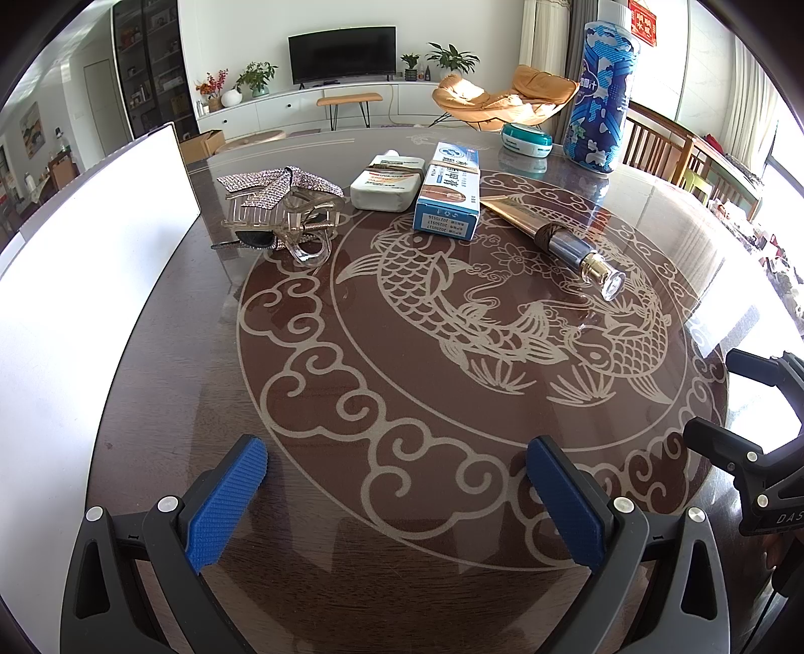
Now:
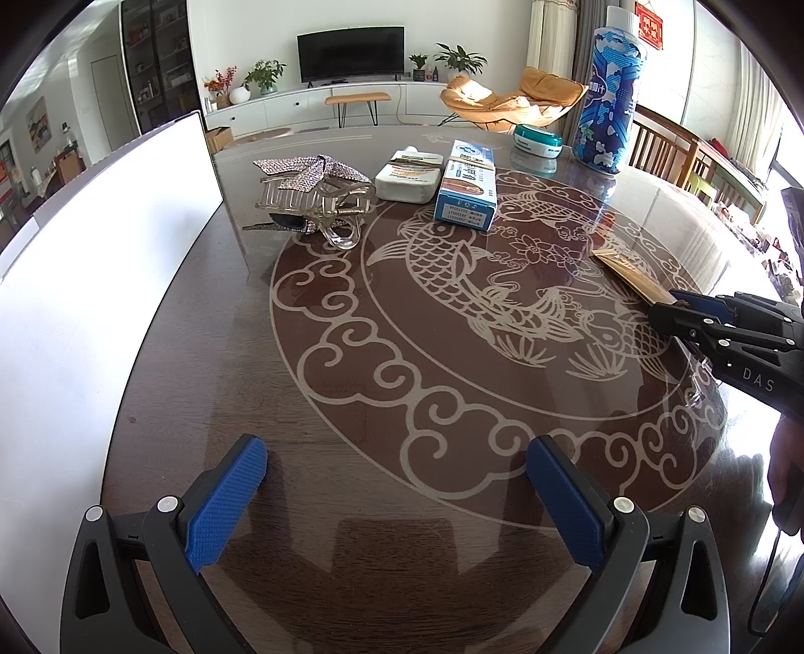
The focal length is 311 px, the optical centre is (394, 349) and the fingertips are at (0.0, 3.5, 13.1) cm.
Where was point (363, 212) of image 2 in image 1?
[333, 225]
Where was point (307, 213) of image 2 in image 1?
[277, 228]
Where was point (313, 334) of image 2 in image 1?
[278, 361]
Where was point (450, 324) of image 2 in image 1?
[421, 348]
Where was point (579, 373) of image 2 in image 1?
[561, 399]
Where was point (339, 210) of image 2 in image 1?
[306, 225]
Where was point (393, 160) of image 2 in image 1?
[371, 166]
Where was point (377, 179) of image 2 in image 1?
[351, 188]
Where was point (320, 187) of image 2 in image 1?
[287, 202]
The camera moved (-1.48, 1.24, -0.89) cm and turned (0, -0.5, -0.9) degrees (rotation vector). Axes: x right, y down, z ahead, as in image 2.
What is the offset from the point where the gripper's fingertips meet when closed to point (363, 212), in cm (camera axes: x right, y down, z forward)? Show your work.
Match in image 1: (333, 225)
Lens distortion: too large to triangulate
Estimated depth ~ 18.9 cm
Right of the camera ~ -2.0 cm
Down from the camera ~ -9.0 cm
Offset = (right, down, depth) - fingertips = (-2.0, -9.0, 18.9) - (0.0, 3.5, 13.1) = (-2.0, -12.5, 5.8) cm
Is that point where the fingertips would close? no
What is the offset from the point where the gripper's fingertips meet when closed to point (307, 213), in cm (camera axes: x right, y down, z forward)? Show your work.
Match in image 1: (277, 228)
Lens distortion: too large to triangulate
Estimated depth ~ 17.3 cm
Right of the camera ~ -5.3 cm
Down from the camera ~ -8.4 cm
Offset = (right, down, depth) - fingertips = (-5.3, -8.4, 17.3) - (0.0, 3.5, 13.1) = (-5.3, -11.9, 4.2) cm
Is that point where the fingertips would close? no
